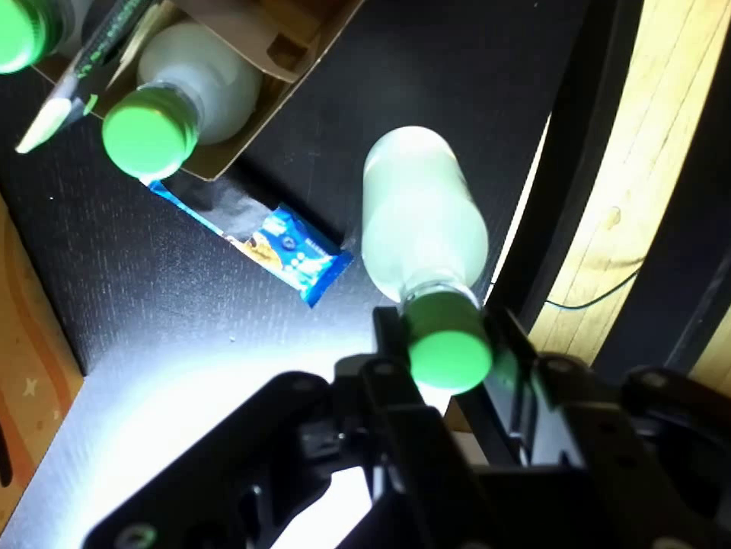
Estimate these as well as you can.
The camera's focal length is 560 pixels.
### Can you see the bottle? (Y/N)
Y

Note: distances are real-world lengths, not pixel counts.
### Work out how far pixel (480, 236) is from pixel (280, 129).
18.7 centimeters

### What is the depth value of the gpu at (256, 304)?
Not in the image

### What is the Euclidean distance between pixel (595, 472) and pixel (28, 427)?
37.7 centimeters

